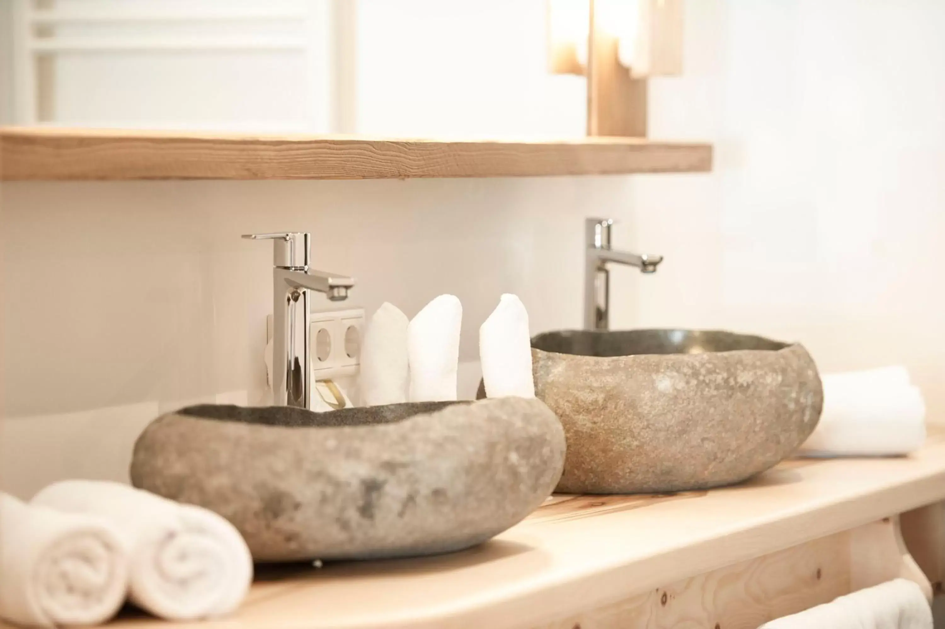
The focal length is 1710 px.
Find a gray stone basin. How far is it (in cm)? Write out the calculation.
Pixel: (358, 473)
Edge pixels: (131, 473), (558, 473)
Size in pixels = 558 - 131 = 427 px
Real size ≈ 39.5 cm
Depth = focal length × real size / size in pixels = 1710 × 39.5 / 427 = 158.2 cm
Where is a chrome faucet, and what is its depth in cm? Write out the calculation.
Pixel: (296, 313)
Edge pixels: (294, 406), (298, 232)
Size in pixels = √((298 - 294)² + (406 - 232)²) = 174 px
Real size ≈ 18.6 cm
Depth = focal length × real size / size in pixels = 1710 × 18.6 / 174 = 182.8 cm
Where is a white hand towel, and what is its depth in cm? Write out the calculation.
Pixel: (166, 547)
Edge pixels: (57, 482), (244, 596)
Size in pixels = √((244 - 57)² + (596 - 482)²) = 219 px
Real size ≈ 19.2 cm
Depth = focal length × real size / size in pixels = 1710 × 19.2 / 219 = 149.9 cm
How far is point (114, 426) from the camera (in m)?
1.81
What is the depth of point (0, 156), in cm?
157.4
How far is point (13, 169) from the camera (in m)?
1.58
